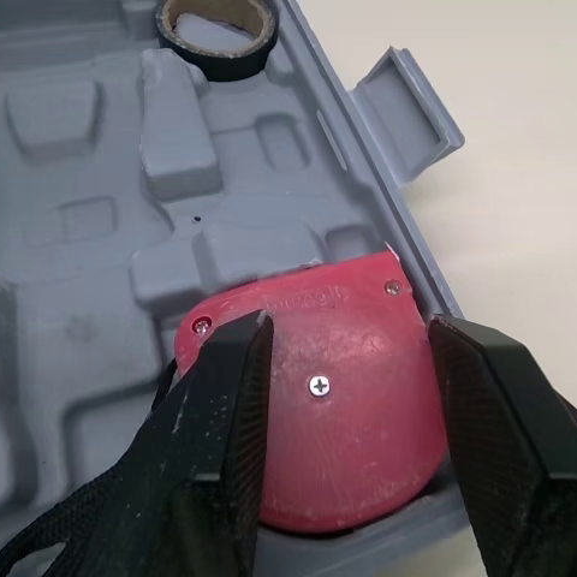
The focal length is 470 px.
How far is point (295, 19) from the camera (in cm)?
16.3
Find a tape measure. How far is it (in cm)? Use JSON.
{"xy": [334, 362], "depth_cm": 10.1}
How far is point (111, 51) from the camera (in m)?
0.163
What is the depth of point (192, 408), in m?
0.070
